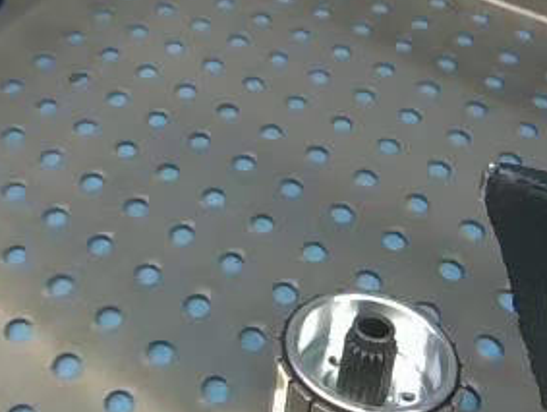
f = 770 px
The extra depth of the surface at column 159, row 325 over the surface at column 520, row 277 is 10.6 cm.
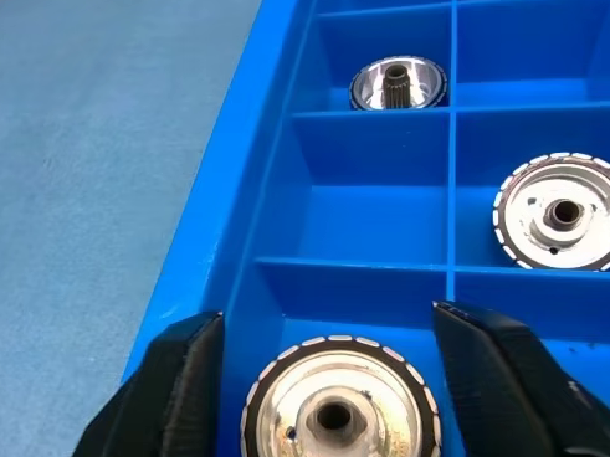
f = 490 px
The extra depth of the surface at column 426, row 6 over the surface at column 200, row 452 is 11.0 cm.
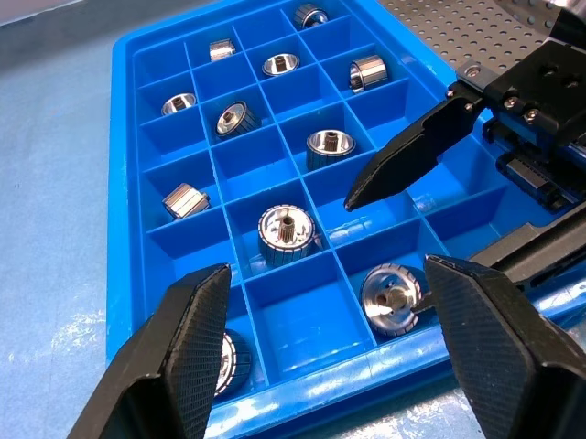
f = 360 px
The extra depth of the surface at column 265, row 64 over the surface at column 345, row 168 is 7.9 cm.
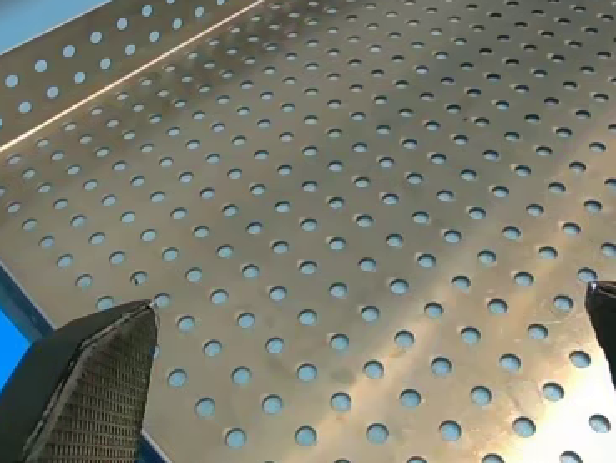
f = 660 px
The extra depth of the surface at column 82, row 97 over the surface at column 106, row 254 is 6.7 cm.
